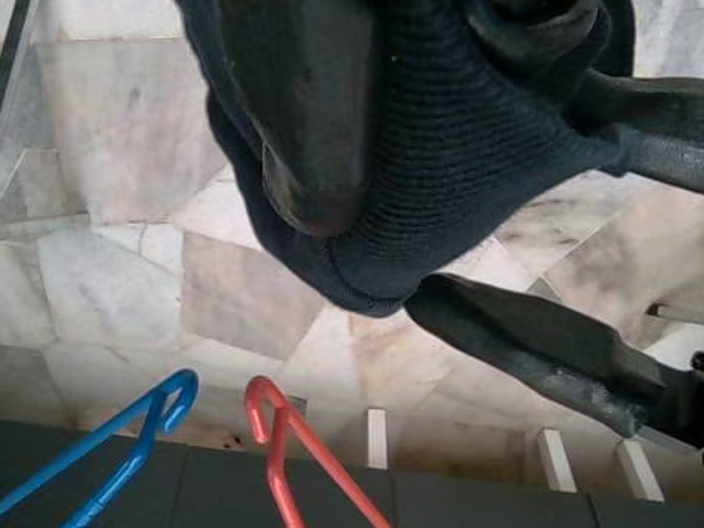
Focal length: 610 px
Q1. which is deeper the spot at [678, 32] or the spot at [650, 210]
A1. spot at [650, 210]

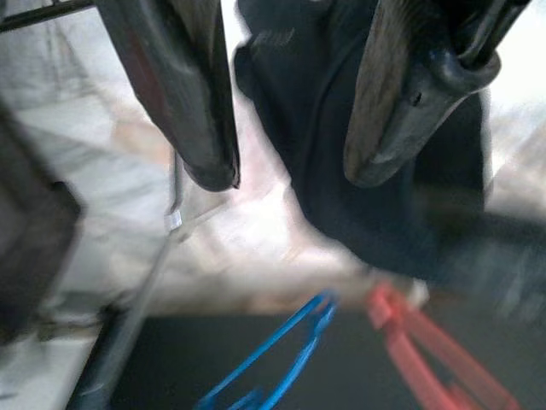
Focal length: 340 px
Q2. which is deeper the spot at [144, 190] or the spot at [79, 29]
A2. spot at [144, 190]

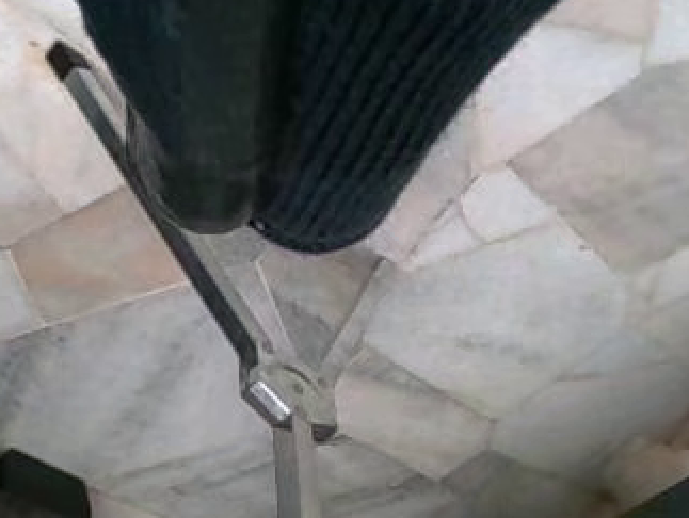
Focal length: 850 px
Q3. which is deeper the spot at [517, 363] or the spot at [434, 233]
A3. spot at [517, 363]

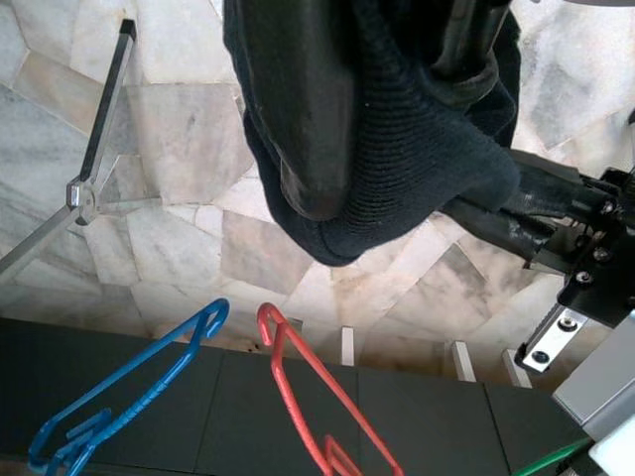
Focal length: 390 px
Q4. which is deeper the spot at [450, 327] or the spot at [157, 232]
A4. spot at [450, 327]

